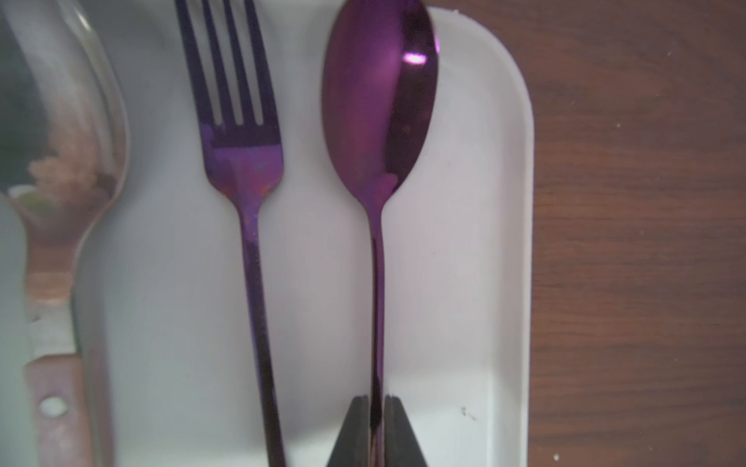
How would you describe where the silver spoon seen at x=69, y=141 is, relative to the fingers, on all three gripper axes (millimeters)? Use signs: + is left and down and forward. Answer: [+79, -81, +11]
How would you describe where the white tray seen at x=465, y=283 is, relative to the fingers, on all three gripper axes (millimeters)? Positive means left and down and forward. Answer: [-37, -29, +26]
